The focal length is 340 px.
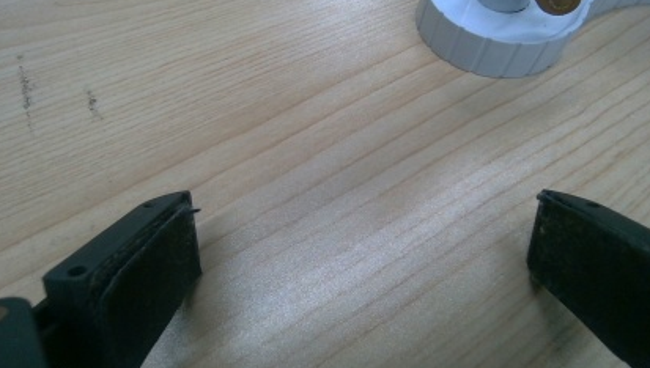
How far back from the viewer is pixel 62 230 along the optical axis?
0.330 feet

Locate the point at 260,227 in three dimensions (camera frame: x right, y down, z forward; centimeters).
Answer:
(-1.9, 1.3, 10.1)

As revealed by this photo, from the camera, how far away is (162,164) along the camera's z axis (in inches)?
4.35

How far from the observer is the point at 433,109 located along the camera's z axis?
0.119 metres

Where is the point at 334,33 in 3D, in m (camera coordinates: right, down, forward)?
(0.004, -0.060, 0.137)

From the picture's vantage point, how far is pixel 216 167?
0.361ft

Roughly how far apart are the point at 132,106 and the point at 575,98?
6.21 inches

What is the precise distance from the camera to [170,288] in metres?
0.073

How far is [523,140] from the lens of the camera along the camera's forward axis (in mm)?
113

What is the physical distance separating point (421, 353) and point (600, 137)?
0.094m

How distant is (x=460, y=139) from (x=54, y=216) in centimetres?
13.0

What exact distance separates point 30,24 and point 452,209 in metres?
0.182

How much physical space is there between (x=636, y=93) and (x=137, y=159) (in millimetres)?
175

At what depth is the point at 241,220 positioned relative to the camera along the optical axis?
10.1 centimetres

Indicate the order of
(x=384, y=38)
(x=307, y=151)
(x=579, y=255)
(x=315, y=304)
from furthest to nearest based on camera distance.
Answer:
(x=384, y=38) → (x=307, y=151) → (x=315, y=304) → (x=579, y=255)

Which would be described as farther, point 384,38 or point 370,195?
point 384,38

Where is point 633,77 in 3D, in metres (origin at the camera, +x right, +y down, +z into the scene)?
(0.113, -0.039, 0.124)

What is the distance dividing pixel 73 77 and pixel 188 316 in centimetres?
10.3

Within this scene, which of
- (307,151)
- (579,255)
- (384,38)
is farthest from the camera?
(384,38)

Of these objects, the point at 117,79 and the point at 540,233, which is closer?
the point at 540,233

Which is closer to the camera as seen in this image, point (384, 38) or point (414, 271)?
point (414, 271)

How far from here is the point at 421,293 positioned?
91 mm

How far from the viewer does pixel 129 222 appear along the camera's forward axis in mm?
68
